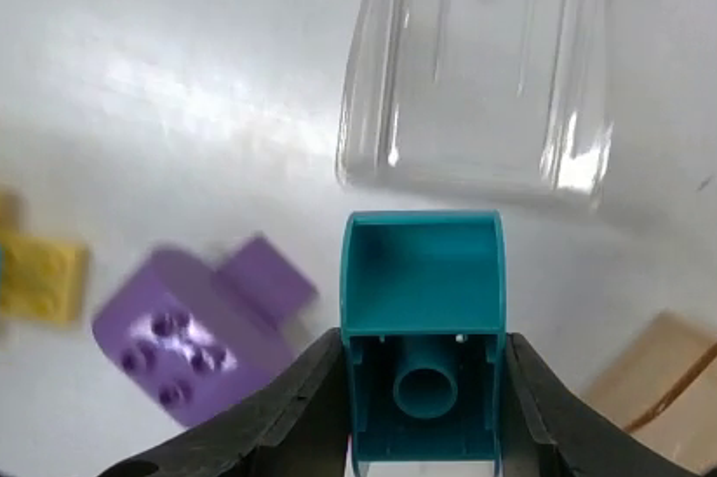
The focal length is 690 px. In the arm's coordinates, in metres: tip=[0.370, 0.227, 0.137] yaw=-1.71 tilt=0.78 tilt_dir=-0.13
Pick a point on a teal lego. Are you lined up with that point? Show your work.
Teal lego: pixel (423, 274)
Spot straight below the gripper: (425, 347)
Gap right in the picture ~ 0.001 m
Gap up in the picture ~ 0.017 m
Picture right, in the arm's axes = (cos(yaw), sin(yaw)) = (cos(-1.71), sin(-1.71)) = (-0.139, -0.990)
Picture up, in the arm's axes = (-sin(yaw), cos(yaw)) = (0.990, -0.139)
Move = gap right * picture right + gap up * picture up = 0.001 * (-0.139, -0.990) + 0.017 * (0.990, -0.139) = (0.017, -0.003) m
Target = tip + move = (0.370, 0.227) + (0.017, -0.003) = (0.387, 0.224) m
Length of the move = sqrt(0.017**2 + (-0.003)**2) = 0.017 m
Lined up (within 0.02 m)? 0.017 < 0.02, so yes
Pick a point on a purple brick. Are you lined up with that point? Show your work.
Purple brick: pixel (180, 333)
Spot straight below the gripper: (425, 347)
Gap right in the picture ~ -0.080 m
Gap up in the picture ~ -0.009 m, after correcting for the viewing angle (in raw pixels, the point is above the landing spot)
Picture right, in the arm's axes = (cos(yaw), sin(yaw)) = (cos(-1.71), sin(-1.71)) = (-0.139, -0.990)
Picture up, in the arm's axes = (-sin(yaw), cos(yaw)) = (0.990, -0.139)
Move = gap right * picture right + gap up * picture up = -0.080 * (-0.139, -0.990) + (-0.009) * (0.990, -0.139) = (0.002, 0.080) m
Target = tip + move = (0.370, 0.227) + (0.002, 0.080) = (0.372, 0.307) m
Length of the move = sqrt(0.002**2 + 0.080**2) = 0.080 m
Lined up (within 0.02 m)? 0.080 >= 0.02, so no
